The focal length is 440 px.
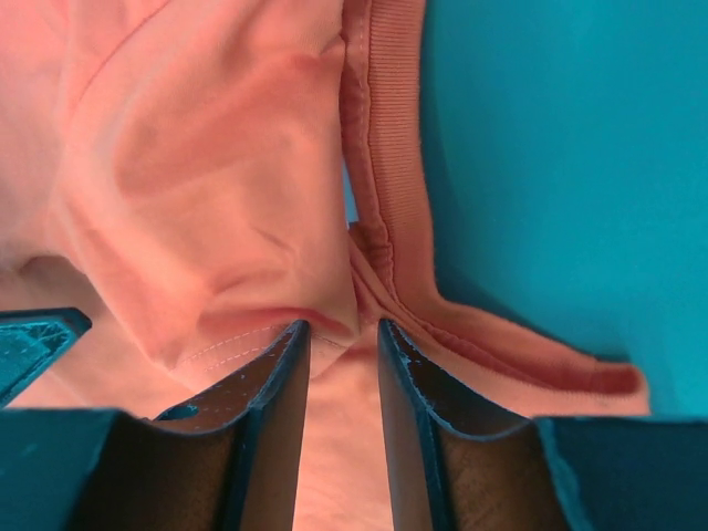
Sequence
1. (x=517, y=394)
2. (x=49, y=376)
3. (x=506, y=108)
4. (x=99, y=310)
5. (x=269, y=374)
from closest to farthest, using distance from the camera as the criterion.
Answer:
(x=269, y=374), (x=506, y=108), (x=517, y=394), (x=99, y=310), (x=49, y=376)

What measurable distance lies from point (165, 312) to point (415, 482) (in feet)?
0.438

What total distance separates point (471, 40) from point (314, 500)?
20.2cm

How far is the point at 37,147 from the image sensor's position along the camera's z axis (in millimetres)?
183

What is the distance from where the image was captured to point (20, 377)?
17.5 cm

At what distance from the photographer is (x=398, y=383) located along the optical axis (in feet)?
0.302

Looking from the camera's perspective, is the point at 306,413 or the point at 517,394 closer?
the point at 517,394

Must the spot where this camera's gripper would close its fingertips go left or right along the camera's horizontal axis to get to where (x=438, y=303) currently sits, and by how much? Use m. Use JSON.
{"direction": "right", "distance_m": 0.031}

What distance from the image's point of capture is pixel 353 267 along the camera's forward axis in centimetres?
14.4

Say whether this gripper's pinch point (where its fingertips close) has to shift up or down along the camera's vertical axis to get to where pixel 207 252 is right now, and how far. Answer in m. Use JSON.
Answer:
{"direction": "up", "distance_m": 0.026}

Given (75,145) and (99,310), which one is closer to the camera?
(75,145)

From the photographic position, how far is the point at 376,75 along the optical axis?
4.81 inches

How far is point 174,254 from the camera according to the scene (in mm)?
153

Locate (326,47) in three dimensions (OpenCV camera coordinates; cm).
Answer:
(-0.7, -6.0, 11.7)

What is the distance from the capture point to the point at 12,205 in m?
0.200

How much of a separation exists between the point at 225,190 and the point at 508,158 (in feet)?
0.279

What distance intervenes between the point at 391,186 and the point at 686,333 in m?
0.094

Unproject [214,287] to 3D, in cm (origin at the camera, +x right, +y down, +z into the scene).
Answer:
(-5.0, 0.6, 15.6)

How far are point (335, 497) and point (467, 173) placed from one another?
6.22 inches

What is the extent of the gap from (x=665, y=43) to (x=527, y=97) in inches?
1.23

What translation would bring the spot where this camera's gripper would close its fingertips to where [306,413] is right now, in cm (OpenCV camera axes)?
(-1.6, 4.2, 3.6)

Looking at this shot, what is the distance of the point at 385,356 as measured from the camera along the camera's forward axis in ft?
0.406

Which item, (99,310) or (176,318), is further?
(99,310)

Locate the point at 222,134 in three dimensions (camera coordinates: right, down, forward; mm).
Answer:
(-39, -40, 128)

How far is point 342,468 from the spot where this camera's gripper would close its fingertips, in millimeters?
80

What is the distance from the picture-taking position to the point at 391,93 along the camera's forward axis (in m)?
0.124

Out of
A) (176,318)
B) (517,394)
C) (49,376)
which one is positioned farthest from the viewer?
(49,376)
